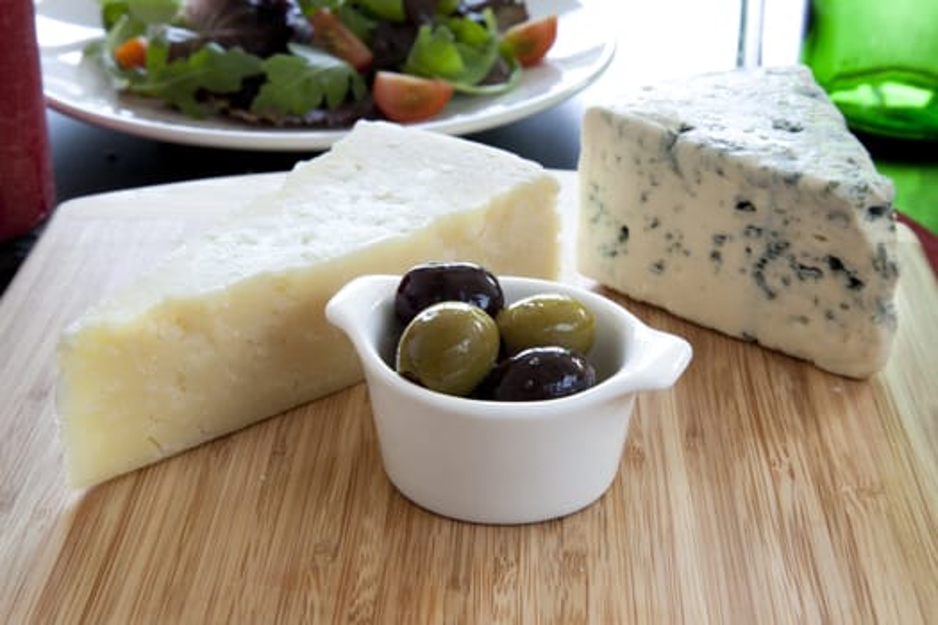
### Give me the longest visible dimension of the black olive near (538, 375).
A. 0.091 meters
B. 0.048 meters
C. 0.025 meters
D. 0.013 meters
C

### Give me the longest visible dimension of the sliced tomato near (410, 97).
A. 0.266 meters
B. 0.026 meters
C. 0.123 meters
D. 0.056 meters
B

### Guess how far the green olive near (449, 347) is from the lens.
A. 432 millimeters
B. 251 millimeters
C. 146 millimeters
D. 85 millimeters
A

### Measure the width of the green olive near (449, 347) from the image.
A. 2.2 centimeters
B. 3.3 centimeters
A

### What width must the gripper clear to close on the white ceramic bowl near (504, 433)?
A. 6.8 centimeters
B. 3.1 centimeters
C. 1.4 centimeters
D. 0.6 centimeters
A

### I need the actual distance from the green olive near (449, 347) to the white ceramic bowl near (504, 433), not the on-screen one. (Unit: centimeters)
2.3 centimeters

